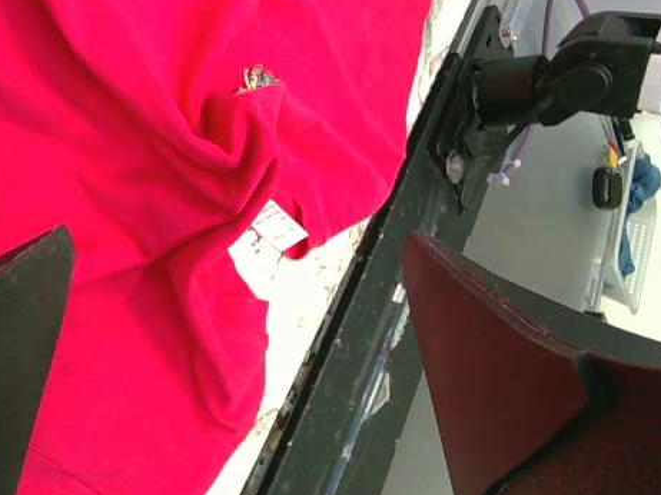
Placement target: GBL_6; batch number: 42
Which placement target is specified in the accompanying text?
GBL_6
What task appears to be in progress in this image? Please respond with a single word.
Folding
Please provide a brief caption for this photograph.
Red fabric beneath a robotic gripper
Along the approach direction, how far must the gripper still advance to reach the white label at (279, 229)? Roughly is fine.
~81 millimetres
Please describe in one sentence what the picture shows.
A rumpled red cloth with a white tag lies on a pale, worn surface beside a dark metal rail, with dark gripper fingers visible at the edges and a white basket holding blue fabric in the background.
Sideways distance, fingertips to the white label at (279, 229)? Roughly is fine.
16 millimetres right
